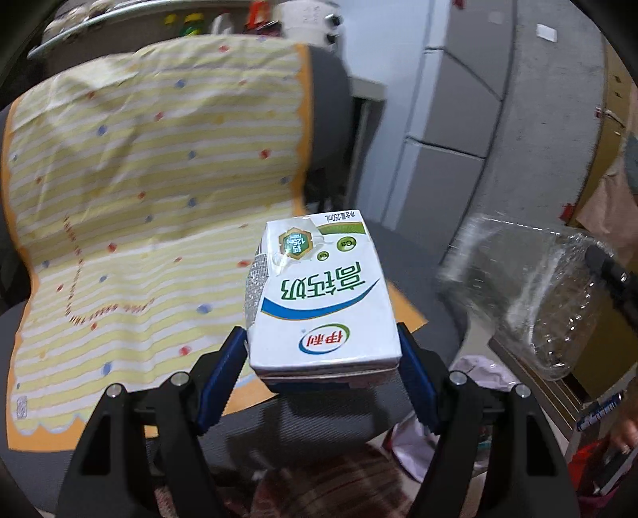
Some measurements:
What is the depth value of the grey office chair? Round it. Answer: Approx. 40 centimetres
I need the actual distance from the grey office chair at [339, 99] to the white milk carton at [319, 295], not the on-screen one. Round it. Answer: Approx. 44 centimetres
width of the white milk carton? Round it. Answer: Approx. 7 centimetres
Of the two, the white milk carton and the yellow striped cloth, which one is farther back? Answer: The yellow striped cloth
